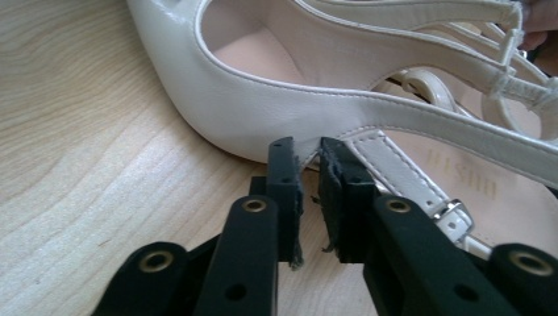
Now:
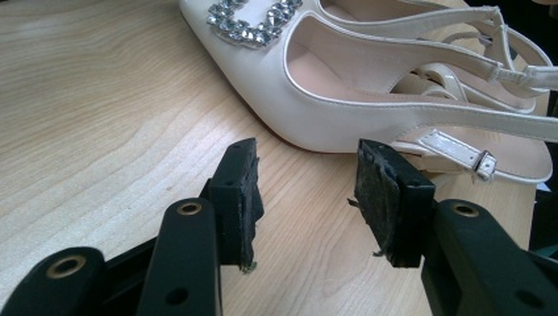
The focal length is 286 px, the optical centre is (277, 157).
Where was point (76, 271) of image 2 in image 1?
on the gripper
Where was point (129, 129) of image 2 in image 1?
[44, 162]
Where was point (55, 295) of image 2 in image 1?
on the gripper
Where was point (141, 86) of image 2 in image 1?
[65, 98]
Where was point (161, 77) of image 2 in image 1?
[95, 84]
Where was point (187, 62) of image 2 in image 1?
[133, 63]
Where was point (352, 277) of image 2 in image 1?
out of view
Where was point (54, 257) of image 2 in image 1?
on the gripper
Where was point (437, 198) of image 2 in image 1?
hidden
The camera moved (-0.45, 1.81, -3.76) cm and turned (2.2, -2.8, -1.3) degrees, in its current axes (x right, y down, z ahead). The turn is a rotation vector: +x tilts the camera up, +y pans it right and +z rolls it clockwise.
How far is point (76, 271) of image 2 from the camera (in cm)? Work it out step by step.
In image 1: it moves with the camera, so can't triangulate
Depth ≈ 5.4 cm
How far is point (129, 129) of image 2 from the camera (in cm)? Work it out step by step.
In image 1: (44, 162)
Lens distortion: small
Corrected for the turn = (44, 162) rotated by (-2.2, 2.8, 1.3) degrees = (66, 168)
Parallax in x = 66 − 129 = -63 px
Pixels from centre = 66 − 277 = -211 px
Depth = (focal length × move right − pixels from centre × move ahead) / parallax = (286 × (-0.45) − (-211) × (-3.76)) / (-63) = (-128.7 − 793.36) / (-63) = -922.06 / (-63) = 14.6 cm
